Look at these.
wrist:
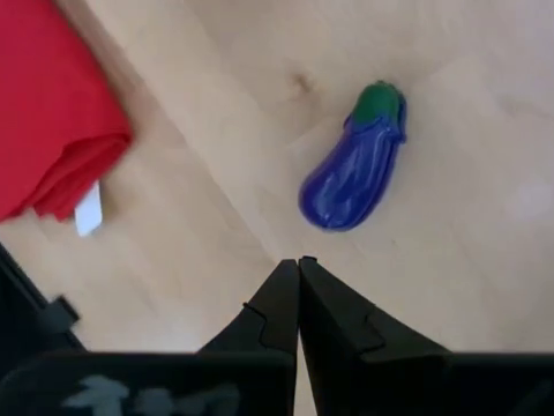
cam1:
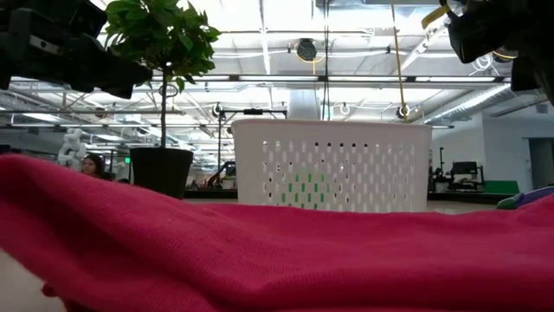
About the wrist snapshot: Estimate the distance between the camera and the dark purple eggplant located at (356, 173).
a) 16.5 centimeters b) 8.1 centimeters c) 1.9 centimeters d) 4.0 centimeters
a

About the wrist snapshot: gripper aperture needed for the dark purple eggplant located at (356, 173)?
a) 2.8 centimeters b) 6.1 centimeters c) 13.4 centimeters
a

